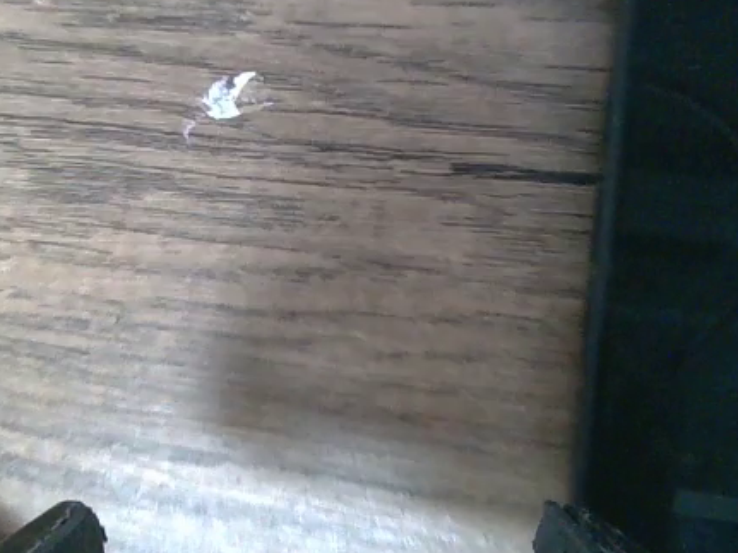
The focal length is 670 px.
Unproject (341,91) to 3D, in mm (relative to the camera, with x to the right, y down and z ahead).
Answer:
(-4, -29, 105)

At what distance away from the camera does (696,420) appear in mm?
104

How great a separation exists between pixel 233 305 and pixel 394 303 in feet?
0.09

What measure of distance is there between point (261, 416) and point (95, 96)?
61mm

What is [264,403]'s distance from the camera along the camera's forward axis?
0.11 m

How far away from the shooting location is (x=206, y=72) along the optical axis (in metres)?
0.11

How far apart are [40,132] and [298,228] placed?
0.05m

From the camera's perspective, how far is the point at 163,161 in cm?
11.0

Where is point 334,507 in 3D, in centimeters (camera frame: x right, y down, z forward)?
(-0.6, 4.0, 11.3)

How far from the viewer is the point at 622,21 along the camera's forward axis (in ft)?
0.33

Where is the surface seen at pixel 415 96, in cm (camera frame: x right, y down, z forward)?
(0.7, -2.7, 10.4)

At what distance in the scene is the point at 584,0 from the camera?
10.0 centimetres

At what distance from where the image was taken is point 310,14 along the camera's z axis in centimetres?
10.4

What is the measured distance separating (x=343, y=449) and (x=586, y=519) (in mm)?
40

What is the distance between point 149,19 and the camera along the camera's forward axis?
10.7 cm

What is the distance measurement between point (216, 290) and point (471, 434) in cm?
4.8

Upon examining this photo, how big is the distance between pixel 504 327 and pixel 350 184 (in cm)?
3.3

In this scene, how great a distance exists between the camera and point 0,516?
0.12 metres
